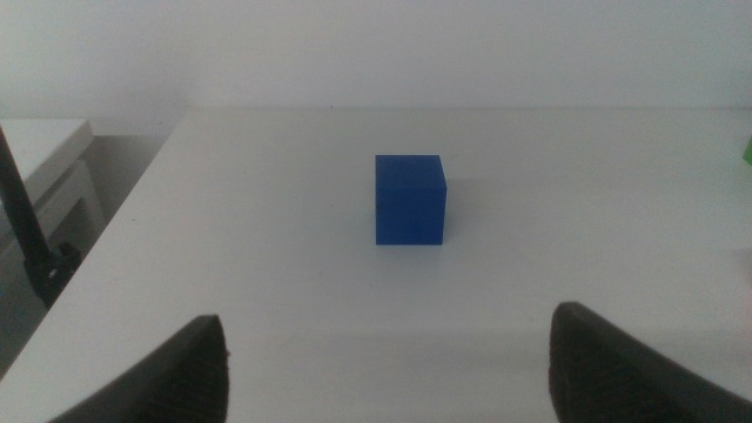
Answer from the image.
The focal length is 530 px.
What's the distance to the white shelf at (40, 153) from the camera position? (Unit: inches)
20.5 inches
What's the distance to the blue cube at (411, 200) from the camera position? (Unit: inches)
14.6 inches
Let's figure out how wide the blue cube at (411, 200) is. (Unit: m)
0.050 meters
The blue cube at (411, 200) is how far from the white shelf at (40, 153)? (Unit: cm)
38.5 centimeters
